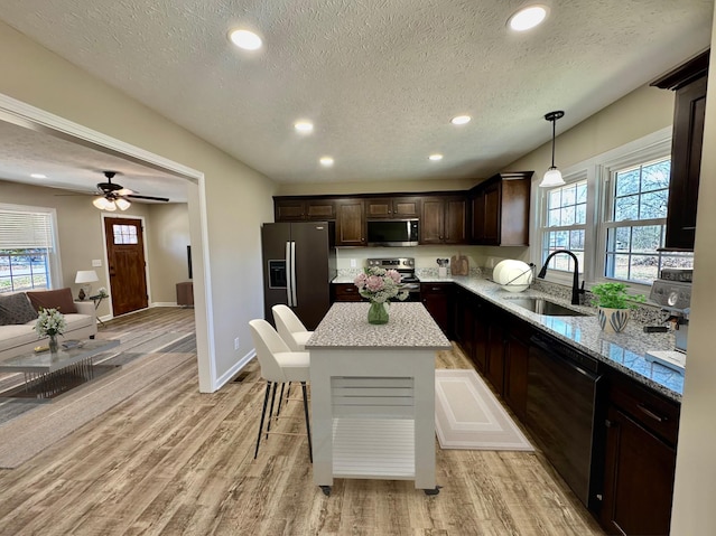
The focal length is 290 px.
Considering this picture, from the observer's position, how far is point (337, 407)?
5.61 feet

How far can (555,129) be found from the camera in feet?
8.80

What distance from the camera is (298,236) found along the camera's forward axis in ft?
13.5

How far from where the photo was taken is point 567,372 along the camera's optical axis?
1611mm

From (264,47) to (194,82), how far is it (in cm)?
62

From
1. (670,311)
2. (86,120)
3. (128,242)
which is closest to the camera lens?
(670,311)

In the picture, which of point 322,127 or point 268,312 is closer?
point 322,127

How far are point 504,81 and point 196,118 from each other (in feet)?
7.41

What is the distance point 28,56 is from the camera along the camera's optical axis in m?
1.40

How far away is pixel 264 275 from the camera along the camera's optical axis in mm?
4228

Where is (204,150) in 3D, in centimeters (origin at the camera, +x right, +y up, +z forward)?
(-148, 113, 283)

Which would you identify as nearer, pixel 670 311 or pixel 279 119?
pixel 670 311

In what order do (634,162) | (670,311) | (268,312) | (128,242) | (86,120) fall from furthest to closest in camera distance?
(128,242)
(268,312)
(634,162)
(86,120)
(670,311)

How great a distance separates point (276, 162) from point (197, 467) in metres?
3.13

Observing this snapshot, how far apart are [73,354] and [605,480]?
177 inches

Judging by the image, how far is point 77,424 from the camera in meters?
2.38

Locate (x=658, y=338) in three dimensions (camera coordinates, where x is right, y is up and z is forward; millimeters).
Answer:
(1633, -384, 1604)

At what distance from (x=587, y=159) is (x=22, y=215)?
23.9 ft

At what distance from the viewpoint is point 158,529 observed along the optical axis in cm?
150

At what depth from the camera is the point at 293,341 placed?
2.39m

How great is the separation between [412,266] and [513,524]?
11.9ft

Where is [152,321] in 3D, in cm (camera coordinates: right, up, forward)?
(-390, -102, 558)

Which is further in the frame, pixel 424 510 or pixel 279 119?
pixel 279 119
